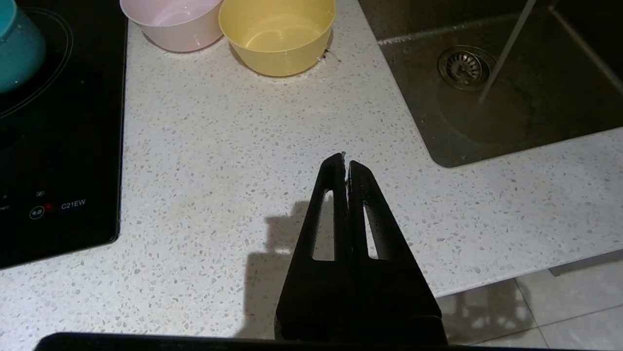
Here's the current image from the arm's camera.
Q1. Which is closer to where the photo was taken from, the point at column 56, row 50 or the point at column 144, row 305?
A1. It looks like the point at column 144, row 305 is nearer.

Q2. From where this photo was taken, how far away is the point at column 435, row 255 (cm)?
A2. 26.0 cm from the camera.

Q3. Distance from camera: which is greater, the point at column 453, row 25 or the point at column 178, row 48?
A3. That's the point at column 453, row 25.

